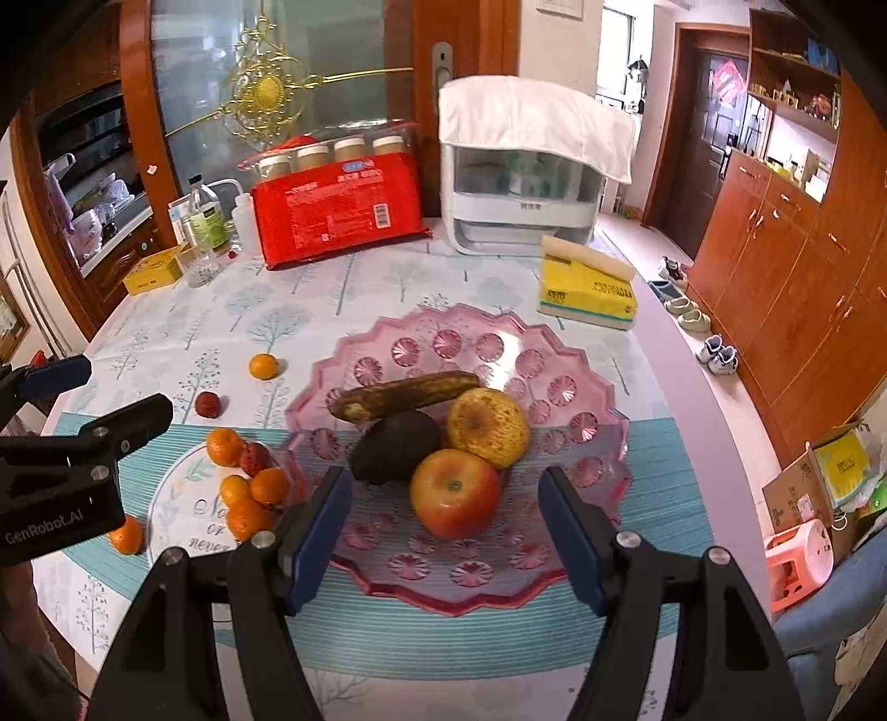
Who's farther from the camera here, the apple at 454,486 or the white appliance at 546,141?
[A] the apple
[B] the white appliance
[B]
Teleop here, how wide is the apple at 454,486 so I can set the jaws?
[A] 1 centimeter
[B] 4 centimeters
[C] 2 centimeters
[D] 6 centimeters
[D]
